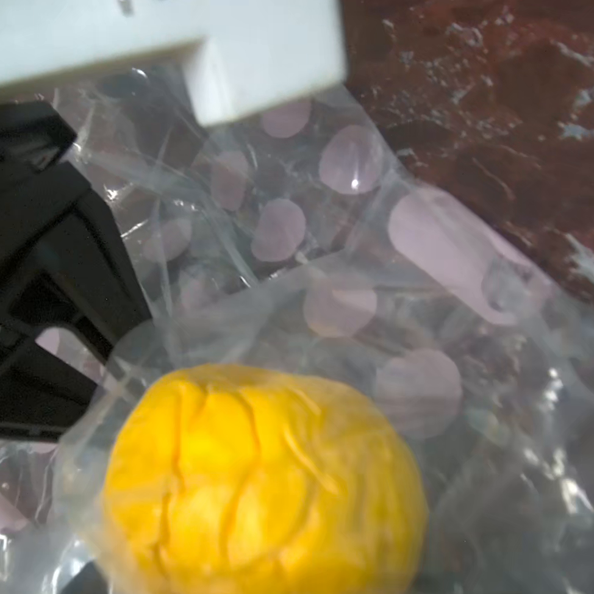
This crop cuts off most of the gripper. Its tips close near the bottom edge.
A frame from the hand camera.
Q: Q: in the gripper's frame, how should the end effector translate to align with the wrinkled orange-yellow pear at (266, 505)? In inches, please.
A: right 0.0, up 1.2
